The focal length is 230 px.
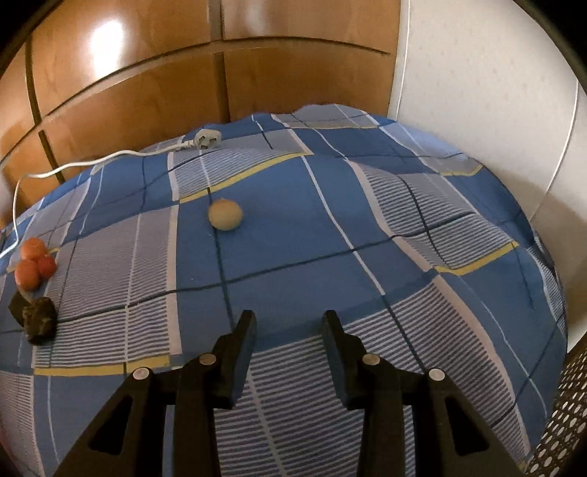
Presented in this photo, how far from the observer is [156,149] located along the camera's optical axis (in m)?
0.297

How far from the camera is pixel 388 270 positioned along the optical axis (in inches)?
5.89

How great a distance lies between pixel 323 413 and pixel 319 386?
15 mm

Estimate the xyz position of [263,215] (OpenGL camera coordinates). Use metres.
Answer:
(-0.021, 0.034, -0.187)

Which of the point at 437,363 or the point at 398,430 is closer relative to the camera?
the point at 398,430

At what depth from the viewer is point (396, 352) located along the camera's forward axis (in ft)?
0.370

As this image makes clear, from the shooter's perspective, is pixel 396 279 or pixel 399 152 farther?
pixel 399 152

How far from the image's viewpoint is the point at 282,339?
0.121m

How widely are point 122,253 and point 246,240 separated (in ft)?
0.383

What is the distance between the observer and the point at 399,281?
0.142 meters

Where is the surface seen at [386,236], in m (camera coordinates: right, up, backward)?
(0.080, 0.016, -0.173)

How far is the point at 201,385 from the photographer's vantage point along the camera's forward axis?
0.061 metres

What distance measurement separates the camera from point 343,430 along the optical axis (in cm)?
8.6

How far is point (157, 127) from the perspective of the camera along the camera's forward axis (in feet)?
1.032

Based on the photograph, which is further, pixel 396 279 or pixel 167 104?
pixel 167 104

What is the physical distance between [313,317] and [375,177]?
0.135m

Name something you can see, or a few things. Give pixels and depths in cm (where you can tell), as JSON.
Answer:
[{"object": "white wall", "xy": [495, 91]}, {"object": "tan fruit", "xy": [224, 213], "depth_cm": 16.5}, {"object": "plug", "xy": [207, 138], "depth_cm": 26.1}]

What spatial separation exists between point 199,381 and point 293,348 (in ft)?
0.211
